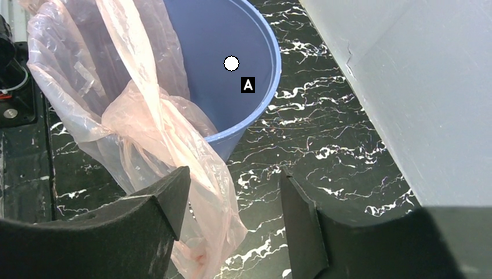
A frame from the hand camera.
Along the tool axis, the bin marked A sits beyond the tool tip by 25 cm.
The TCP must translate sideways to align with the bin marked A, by 1 cm to the left.
